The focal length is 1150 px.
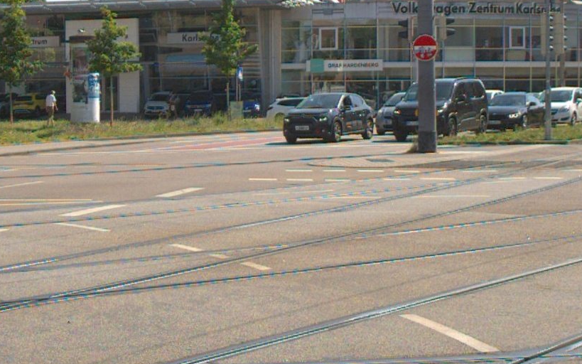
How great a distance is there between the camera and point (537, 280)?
988cm

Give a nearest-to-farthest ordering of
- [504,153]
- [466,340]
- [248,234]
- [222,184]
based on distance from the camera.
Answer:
[466,340] < [248,234] < [222,184] < [504,153]

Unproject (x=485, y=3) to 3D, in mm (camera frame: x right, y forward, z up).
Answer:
(12995, 78395, 11522)

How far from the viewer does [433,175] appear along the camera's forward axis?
2139 centimetres

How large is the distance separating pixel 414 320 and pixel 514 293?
1.44 meters

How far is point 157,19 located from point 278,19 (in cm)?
831

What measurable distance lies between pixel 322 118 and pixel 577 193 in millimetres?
17691

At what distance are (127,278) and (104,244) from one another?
239 centimetres

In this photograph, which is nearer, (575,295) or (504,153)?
(575,295)

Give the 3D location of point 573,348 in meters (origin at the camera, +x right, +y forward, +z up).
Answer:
(1.70, 7.27, -0.95)

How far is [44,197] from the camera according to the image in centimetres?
1721

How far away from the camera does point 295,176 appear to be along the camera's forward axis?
21.1m

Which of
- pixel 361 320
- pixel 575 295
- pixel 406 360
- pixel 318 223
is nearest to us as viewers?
pixel 406 360

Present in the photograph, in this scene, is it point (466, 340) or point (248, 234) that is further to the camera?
point (248, 234)

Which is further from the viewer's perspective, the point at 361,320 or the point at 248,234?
the point at 248,234

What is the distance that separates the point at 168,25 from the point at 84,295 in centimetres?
6988

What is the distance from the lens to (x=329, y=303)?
866 centimetres

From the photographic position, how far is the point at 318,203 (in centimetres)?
1626

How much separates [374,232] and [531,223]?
200 cm

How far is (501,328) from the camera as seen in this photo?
25.7 ft

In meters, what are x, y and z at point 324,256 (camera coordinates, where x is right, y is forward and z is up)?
(0.31, 11.09, -0.67)

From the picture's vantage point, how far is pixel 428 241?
12200 millimetres

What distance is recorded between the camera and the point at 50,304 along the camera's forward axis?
28.7ft
